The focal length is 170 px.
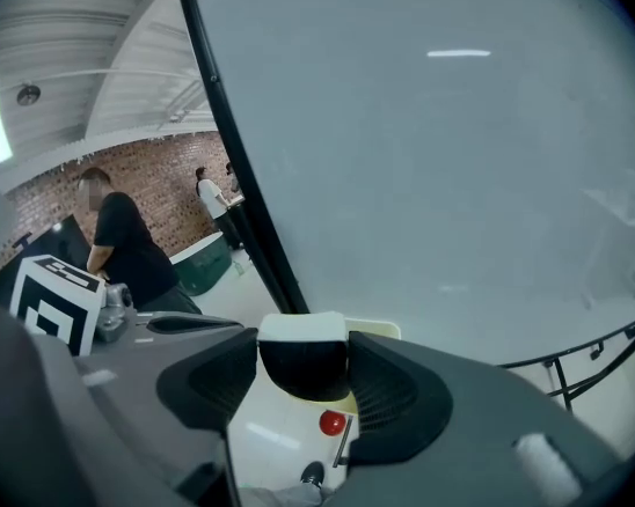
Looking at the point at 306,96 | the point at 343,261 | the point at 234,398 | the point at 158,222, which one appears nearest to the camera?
the point at 234,398

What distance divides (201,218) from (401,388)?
3.680 metres

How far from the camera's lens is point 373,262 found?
16.1cm

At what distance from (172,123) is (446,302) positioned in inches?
167.99

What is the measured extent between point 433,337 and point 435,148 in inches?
8.60

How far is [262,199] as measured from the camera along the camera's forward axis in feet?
0.499

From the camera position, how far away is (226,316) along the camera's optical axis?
1623mm

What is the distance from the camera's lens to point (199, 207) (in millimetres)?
2861

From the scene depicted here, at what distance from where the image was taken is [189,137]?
254.6 centimetres

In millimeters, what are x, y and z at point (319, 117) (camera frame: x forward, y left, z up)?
(101, -3, 93)

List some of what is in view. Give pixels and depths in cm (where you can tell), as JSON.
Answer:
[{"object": "eraser", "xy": [304, 346], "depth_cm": 8.3}, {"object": "whiteboard box", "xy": [378, 331]}]

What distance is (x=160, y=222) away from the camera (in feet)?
7.195

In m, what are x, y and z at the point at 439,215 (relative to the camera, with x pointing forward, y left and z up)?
(0.117, -0.092, 0.027)

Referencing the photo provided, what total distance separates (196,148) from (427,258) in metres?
4.185

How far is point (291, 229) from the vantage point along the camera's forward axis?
16.5cm

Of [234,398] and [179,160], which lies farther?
[179,160]

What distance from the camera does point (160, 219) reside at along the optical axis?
7.197ft

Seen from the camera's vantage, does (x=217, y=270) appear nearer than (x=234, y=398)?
No
